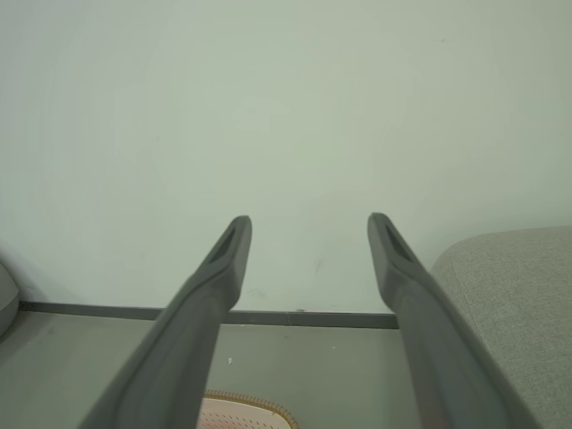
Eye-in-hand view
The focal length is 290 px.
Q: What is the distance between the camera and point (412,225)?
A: around 56.0 cm
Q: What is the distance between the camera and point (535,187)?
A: around 46.9 cm
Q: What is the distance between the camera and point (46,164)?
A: around 70.8 cm
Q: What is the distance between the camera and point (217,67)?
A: around 50.1 cm
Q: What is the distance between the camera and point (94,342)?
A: around 86.8 cm
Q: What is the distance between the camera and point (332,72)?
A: around 46.0 cm
